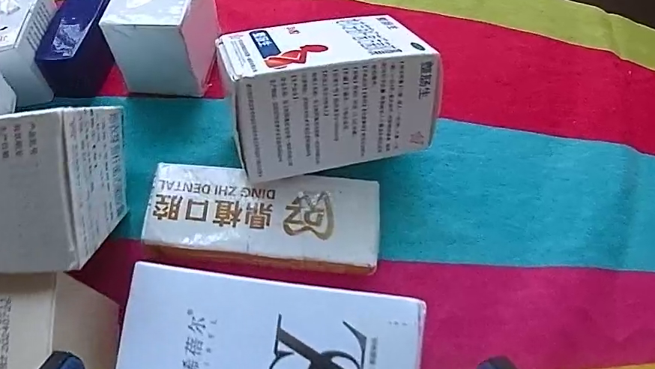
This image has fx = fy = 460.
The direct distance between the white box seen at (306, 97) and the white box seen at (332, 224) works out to 4 cm.
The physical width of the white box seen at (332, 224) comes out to 3 cm.
